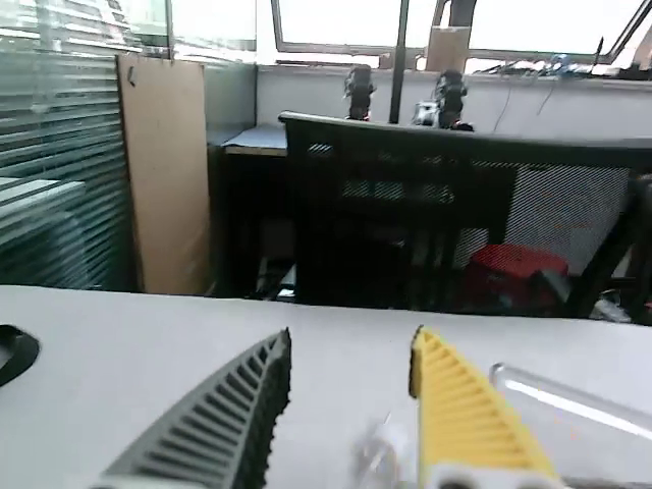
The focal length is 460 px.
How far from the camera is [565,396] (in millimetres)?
376

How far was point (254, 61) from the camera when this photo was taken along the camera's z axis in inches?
79.07

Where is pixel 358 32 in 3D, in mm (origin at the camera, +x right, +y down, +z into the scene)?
(144, -984, 2117)

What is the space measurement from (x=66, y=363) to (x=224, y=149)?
129.4cm

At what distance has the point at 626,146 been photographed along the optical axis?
47.0 centimetres

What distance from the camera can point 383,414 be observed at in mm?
351

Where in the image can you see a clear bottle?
(571,402)

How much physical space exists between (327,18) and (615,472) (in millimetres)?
2171

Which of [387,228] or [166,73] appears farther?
[166,73]

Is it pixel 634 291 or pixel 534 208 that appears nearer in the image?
pixel 534 208

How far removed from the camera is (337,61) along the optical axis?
86.70 inches

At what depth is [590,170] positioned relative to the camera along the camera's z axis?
50.6 centimetres

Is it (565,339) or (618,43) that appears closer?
(565,339)

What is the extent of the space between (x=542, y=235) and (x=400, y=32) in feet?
3.304

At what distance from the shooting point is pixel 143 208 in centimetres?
100.1

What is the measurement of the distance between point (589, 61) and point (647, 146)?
1768 millimetres

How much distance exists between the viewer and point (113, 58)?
910 millimetres

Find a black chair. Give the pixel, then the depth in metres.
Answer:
[458, 224], 0.589 metres

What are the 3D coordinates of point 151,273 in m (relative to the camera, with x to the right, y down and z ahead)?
(-0.401, 0.062, 1.053)
